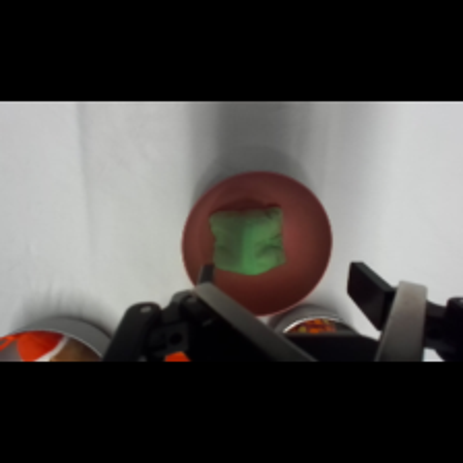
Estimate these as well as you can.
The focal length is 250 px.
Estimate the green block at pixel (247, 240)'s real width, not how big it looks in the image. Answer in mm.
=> 93 mm
